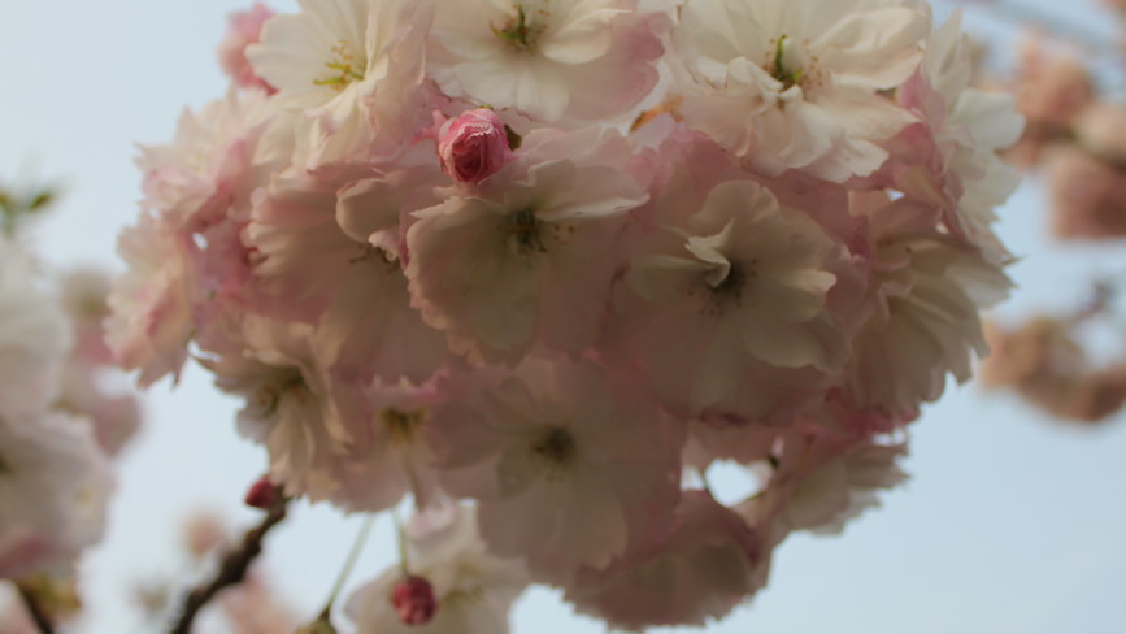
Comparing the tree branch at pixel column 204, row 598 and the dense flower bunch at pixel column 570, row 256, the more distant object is the tree branch.
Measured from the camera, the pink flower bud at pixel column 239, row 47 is 24.0 centimeters away.
